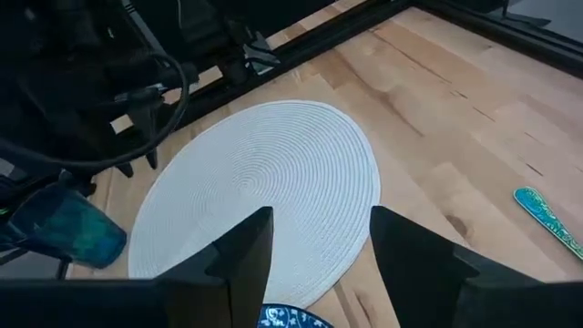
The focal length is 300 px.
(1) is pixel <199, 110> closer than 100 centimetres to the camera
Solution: Yep
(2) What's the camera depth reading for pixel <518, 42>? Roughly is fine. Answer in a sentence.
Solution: It's about 40 centimetres away.
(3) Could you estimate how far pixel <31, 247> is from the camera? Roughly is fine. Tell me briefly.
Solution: 35 centimetres.
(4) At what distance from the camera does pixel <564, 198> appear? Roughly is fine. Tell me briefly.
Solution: Around 27 centimetres.
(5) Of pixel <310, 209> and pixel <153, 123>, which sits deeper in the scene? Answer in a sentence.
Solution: That's pixel <310, 209>.
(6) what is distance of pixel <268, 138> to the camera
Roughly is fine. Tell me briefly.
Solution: Looks like 47 centimetres.
